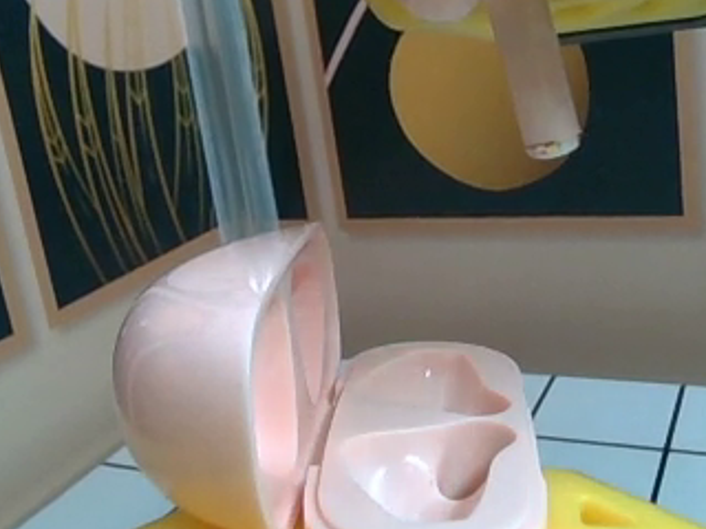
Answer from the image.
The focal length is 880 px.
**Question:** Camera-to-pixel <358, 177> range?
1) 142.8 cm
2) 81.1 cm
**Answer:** 2)

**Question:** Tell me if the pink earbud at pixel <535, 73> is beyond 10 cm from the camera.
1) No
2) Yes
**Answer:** 1)

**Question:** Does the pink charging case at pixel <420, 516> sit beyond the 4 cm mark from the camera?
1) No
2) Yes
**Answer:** 2)

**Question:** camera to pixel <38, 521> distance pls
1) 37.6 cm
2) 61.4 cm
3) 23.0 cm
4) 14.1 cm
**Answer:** 2)

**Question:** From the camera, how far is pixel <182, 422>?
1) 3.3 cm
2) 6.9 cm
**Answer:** 2)

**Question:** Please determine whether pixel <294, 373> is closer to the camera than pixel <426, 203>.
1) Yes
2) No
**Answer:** 1)

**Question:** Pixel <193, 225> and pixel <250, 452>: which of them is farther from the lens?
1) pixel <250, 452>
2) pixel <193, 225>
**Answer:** 2)

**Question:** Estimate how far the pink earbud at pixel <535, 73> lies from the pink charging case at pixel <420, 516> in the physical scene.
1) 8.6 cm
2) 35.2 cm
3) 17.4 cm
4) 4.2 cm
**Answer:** 4)

